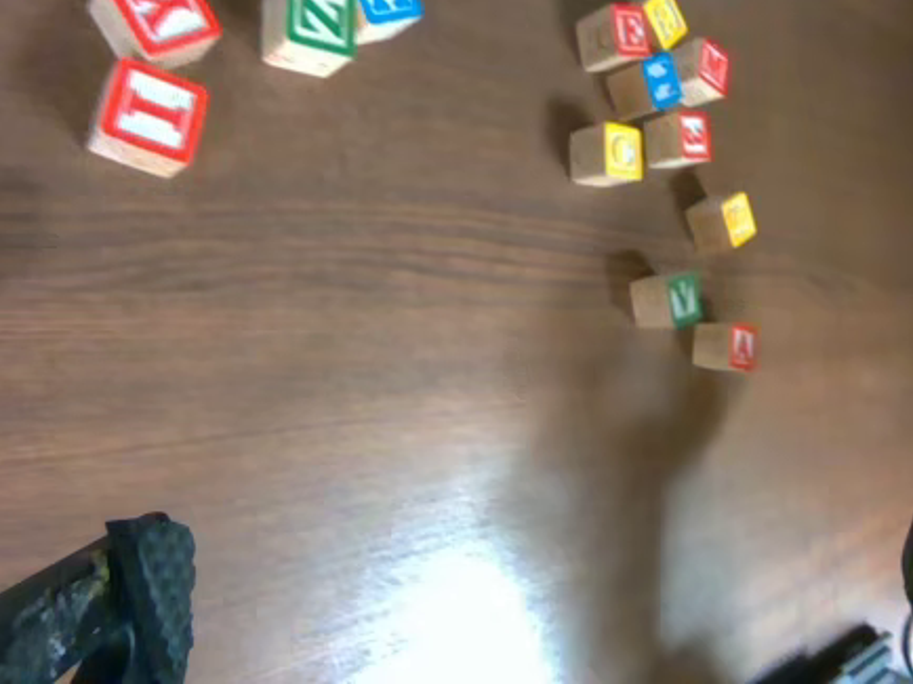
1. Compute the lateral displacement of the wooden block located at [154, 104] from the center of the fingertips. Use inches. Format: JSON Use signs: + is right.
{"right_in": -5.3}
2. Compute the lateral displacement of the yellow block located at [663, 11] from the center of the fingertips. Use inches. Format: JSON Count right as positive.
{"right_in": 3.4}
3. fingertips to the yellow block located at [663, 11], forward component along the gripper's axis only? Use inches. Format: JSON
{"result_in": 15.5}
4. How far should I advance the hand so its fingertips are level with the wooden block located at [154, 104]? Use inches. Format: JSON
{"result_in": 7.1}
